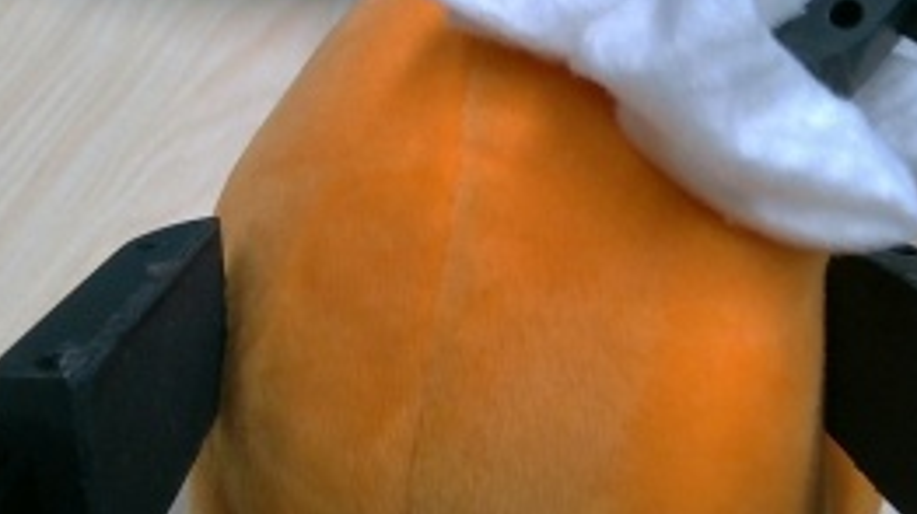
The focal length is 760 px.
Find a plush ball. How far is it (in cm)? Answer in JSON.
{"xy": [519, 449], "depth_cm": 6.9}
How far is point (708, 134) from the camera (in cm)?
6.9
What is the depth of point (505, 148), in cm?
7.4
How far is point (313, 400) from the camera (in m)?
0.077
